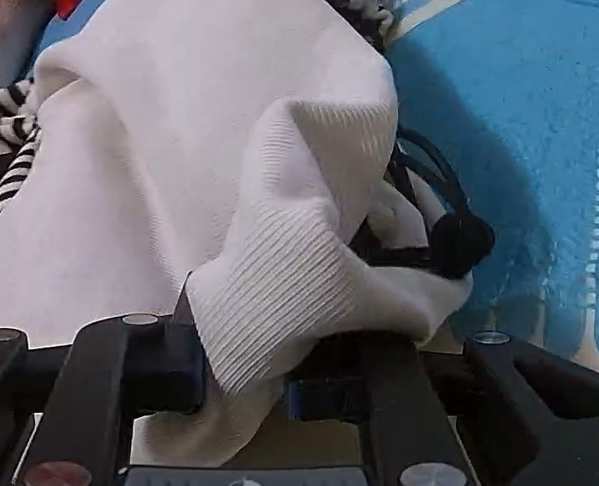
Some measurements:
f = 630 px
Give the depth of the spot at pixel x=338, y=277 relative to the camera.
~9.6 cm.
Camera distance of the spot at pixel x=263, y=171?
~10.8 cm.
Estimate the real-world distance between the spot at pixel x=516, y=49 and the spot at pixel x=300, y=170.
~11.2 cm.
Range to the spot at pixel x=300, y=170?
~10.8 cm.
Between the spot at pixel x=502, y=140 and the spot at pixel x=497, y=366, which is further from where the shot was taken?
The spot at pixel x=502, y=140.
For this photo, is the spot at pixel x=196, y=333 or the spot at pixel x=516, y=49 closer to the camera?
The spot at pixel x=196, y=333.
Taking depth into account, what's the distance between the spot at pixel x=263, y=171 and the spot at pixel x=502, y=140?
~9.2 cm.
